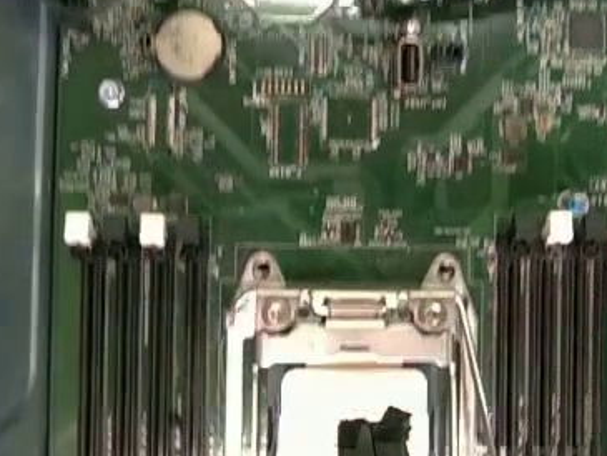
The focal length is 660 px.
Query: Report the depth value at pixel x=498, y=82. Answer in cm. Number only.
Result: 20
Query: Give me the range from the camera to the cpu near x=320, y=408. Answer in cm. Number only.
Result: 20
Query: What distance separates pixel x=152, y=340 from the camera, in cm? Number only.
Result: 20
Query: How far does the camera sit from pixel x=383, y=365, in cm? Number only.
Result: 20
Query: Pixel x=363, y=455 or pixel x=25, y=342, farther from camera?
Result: pixel x=25, y=342
